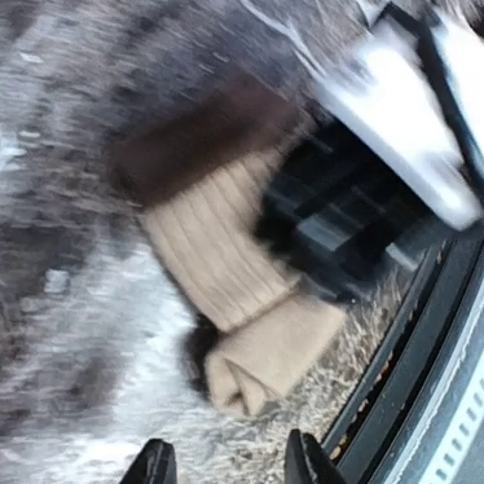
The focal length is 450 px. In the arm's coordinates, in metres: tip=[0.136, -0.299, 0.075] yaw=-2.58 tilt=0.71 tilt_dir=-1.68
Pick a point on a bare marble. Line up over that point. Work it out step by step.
Bare marble: pixel (5, 324)
Where the gripper would land: (139, 385)
Error right in the image ~ -0.047 m
Error up in the image ~ 0.023 m
Image right, in the arm's axes = (cos(yaw), sin(yaw)) = (cos(-2.58), sin(-2.58)) = (-0.846, -0.533)
Image up, in the arm's axes = (-sin(yaw), cos(yaw)) = (0.533, -0.846)
Move = error right * image right + error up * image up = -0.047 * (-0.846, -0.533) + 0.023 * (0.533, -0.846) = (0.052, 0.006) m
Goal = tip + move = (0.136, -0.299) + (0.052, 0.006) = (0.188, -0.293) m
Distance to move = sqrt(0.052**2 + 0.006**2) = 0.052 m
Lined up to begin with (within 0.02 m)? 0.052 >= 0.02, so no
